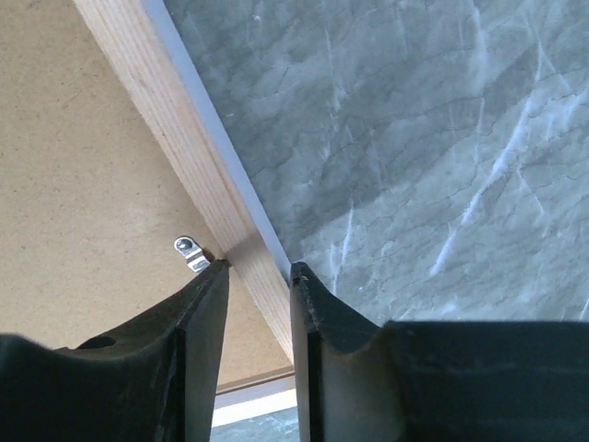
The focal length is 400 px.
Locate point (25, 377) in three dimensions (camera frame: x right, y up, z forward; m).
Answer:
(-0.023, -0.013, 0.032)

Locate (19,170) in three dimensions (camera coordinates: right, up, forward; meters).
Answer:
(-0.090, 0.016, 0.124)

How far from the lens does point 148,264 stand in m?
0.15

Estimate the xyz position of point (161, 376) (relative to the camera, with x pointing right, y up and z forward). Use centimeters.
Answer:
(-2.1, -2.4, 6.0)

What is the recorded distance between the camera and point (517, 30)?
0.12 m

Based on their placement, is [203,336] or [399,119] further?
[399,119]

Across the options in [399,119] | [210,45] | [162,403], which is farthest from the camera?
[399,119]

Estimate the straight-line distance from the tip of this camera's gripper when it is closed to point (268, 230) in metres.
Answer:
0.01

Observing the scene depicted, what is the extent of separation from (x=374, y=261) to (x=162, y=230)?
0.292 ft

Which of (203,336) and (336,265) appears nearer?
(203,336)

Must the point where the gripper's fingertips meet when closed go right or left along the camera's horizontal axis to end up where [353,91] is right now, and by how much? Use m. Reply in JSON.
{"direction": "right", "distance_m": 0.033}

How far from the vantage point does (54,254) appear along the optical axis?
145 mm

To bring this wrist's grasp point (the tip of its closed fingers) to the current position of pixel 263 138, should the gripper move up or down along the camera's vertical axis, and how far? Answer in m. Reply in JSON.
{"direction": "up", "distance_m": 0.046}

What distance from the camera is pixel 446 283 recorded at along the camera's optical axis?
0.19 metres

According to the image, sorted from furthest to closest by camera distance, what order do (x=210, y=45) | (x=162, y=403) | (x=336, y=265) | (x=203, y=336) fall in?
(x=336, y=265) > (x=210, y=45) > (x=203, y=336) > (x=162, y=403)

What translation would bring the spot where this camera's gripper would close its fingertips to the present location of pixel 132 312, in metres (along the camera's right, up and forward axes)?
(-0.057, -0.021, 0.020)

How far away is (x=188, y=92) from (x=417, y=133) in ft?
0.26

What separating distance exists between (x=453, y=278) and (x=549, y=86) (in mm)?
87

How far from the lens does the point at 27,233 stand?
0.14 metres

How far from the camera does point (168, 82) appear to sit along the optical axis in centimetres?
11.2

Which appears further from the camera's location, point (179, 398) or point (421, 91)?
point (421, 91)

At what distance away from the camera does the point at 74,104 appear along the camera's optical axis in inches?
4.53

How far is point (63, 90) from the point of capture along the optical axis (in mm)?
112

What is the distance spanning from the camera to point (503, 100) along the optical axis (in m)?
0.14

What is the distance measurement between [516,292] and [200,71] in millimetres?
173

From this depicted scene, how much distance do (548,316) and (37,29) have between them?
0.25 metres

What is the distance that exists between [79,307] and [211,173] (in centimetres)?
8.8
